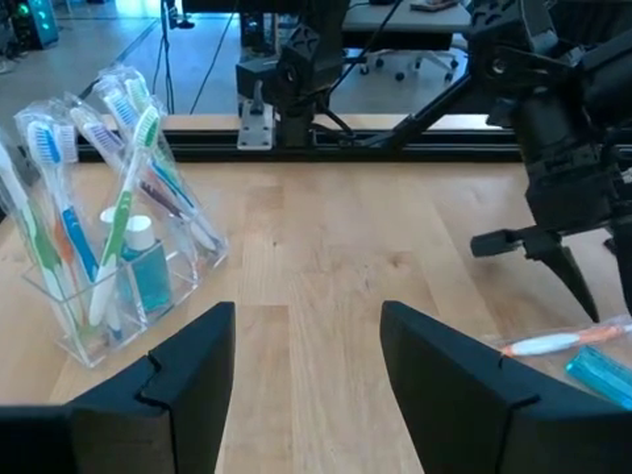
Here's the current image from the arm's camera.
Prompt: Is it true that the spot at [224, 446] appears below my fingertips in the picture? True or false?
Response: true

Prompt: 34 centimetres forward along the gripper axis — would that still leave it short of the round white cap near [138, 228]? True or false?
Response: false

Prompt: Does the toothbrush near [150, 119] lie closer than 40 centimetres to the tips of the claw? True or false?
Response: true

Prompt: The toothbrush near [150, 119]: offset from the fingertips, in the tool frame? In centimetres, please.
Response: left 9.6 centimetres, up 3.3 centimetres, forward 22.5 centimetres

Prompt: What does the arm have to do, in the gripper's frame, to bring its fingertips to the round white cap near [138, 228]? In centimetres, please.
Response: left 11.3 centimetres, down 5.1 centimetres, forward 22.6 centimetres

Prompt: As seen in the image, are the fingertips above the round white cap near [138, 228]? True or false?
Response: false

